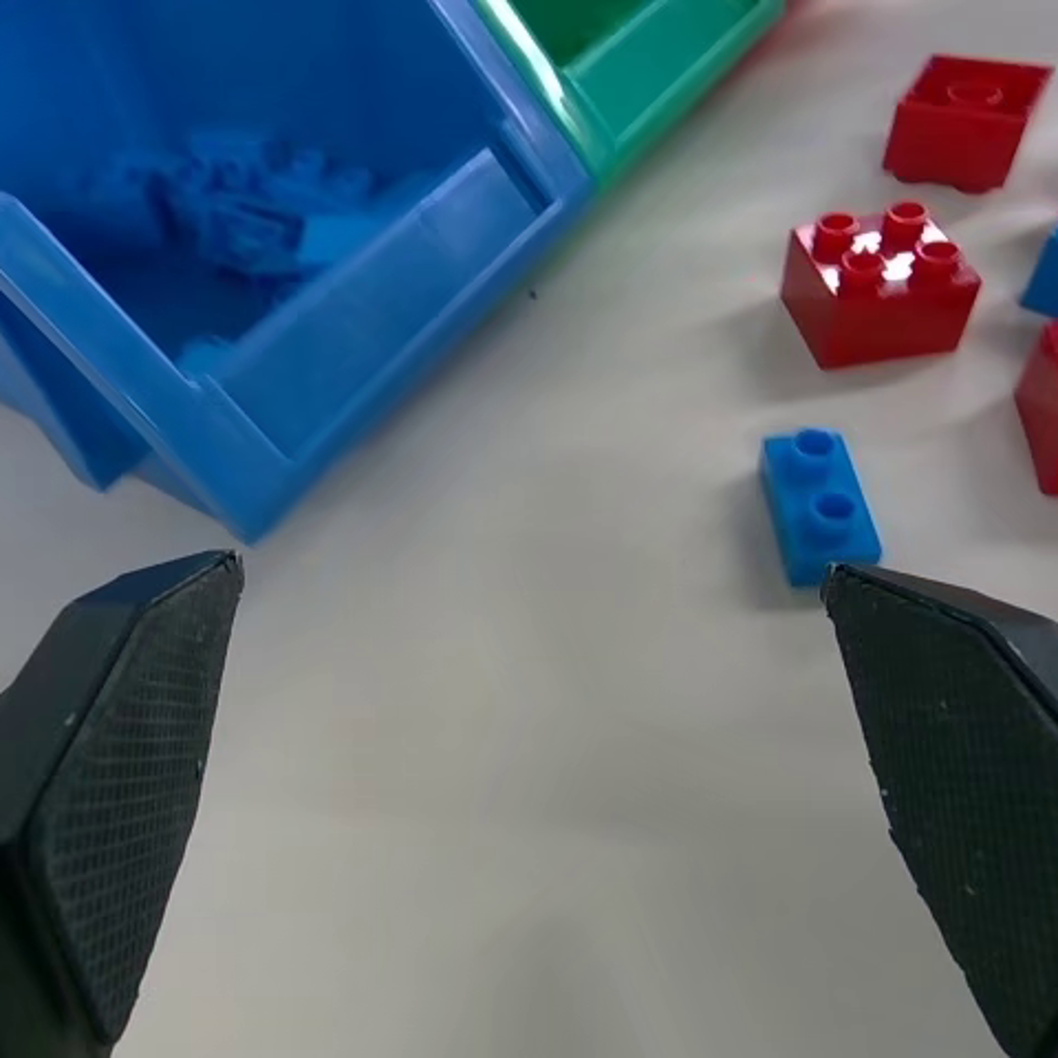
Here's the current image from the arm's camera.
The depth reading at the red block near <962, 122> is 8.9 inches.
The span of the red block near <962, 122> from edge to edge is 1.2 inches.
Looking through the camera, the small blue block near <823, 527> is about 6.1 inches away.
